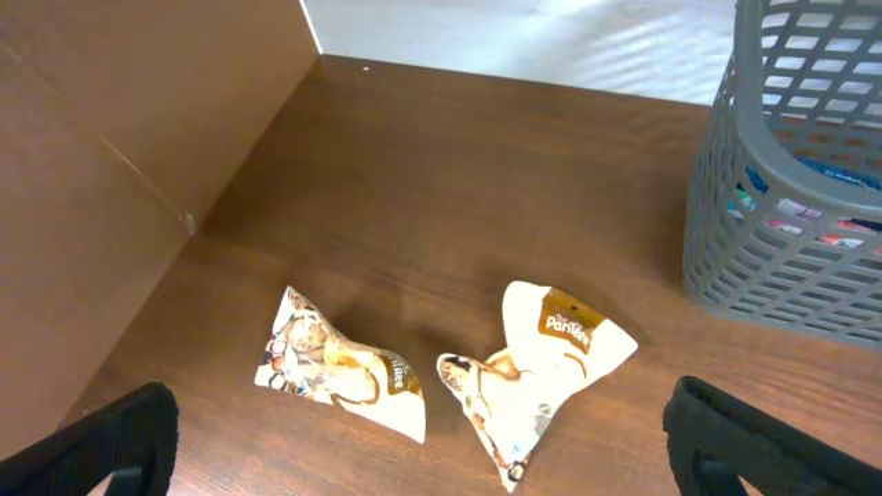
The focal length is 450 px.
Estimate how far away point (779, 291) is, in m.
0.398
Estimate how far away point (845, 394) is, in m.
0.455
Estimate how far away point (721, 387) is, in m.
0.473
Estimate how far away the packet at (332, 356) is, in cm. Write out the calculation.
Actual size ≈ 18.0 cm
Edge pixels: (272, 335), (421, 388)
Apparent size = sqrt((421 - 272)^2 + (388 - 335)^2) = 158 px
Distance = focal length * actual size / apparent size = 450 * 18.0 / 158 = 51.3 cm
